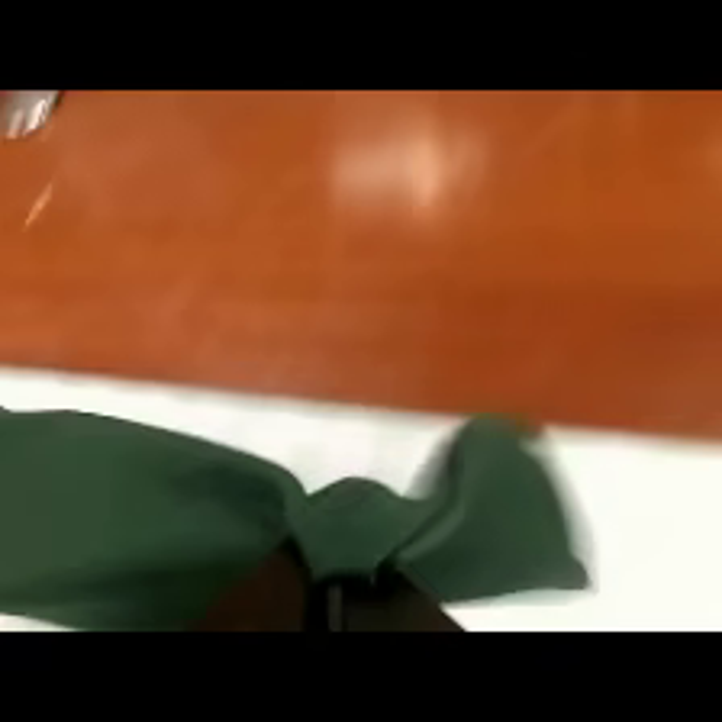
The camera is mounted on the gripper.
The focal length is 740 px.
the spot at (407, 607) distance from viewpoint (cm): 14
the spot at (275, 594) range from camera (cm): 15
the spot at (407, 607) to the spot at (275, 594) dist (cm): 3
